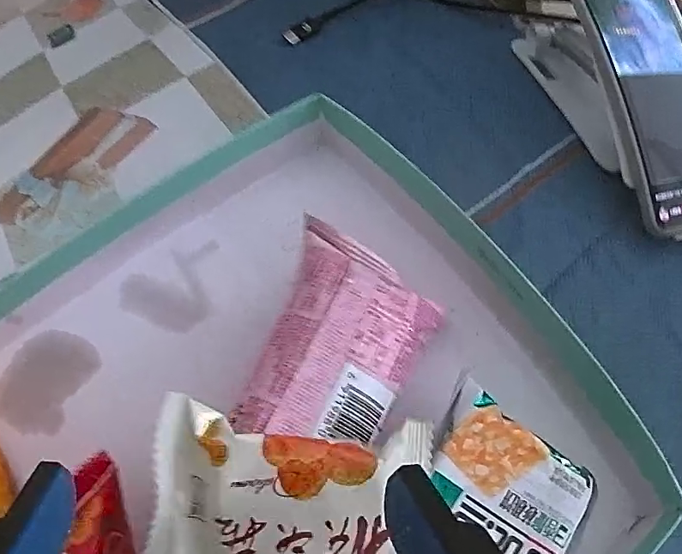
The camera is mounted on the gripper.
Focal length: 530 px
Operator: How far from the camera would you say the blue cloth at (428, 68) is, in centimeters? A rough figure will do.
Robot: It's roughly 29 cm from the lens.
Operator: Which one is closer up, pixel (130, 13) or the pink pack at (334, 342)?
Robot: Going with the pink pack at (334, 342).
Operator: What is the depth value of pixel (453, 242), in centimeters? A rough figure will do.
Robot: Its depth is about 21 cm.
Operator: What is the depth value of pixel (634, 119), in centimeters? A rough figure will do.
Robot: Around 22 cm.
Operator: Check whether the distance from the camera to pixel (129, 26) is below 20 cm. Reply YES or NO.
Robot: NO.
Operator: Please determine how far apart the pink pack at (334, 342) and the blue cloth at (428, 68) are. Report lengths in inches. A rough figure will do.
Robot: Close to 8 in.
